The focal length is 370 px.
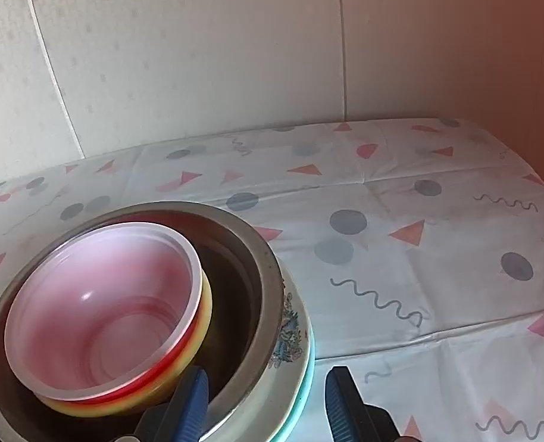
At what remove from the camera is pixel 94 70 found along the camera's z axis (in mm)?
425

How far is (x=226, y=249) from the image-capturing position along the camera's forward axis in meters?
0.201

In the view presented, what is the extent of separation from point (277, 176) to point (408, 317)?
20.4 cm

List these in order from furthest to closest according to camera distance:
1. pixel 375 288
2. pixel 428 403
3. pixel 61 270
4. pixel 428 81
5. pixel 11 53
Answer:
pixel 428 81 > pixel 11 53 > pixel 375 288 > pixel 61 270 > pixel 428 403

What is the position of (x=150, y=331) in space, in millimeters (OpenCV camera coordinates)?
(-76, 67, 211)

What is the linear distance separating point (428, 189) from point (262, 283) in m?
0.234

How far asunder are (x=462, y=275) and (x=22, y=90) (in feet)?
1.873

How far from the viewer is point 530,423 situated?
0.150 metres

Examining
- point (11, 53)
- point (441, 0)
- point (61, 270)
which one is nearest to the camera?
point (61, 270)

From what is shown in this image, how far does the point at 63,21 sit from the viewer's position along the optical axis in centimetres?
37.2

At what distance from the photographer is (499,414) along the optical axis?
0.160 meters

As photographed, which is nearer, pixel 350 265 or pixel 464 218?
pixel 350 265

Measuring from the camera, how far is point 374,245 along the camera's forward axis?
0.916 feet

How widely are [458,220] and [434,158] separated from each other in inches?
4.42

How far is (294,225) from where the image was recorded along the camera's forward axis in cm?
30.7

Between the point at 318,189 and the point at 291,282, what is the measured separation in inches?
6.15

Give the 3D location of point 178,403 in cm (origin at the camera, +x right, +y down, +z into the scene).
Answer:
(-2.6, 4.9, 8.9)

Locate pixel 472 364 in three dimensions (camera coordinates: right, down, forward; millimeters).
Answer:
(125, 84, 189)

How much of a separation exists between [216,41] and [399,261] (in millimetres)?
358

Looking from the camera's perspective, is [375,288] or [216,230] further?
[375,288]

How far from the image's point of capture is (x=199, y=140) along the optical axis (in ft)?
1.557

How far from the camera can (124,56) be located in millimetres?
422

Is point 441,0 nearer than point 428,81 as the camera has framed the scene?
Yes
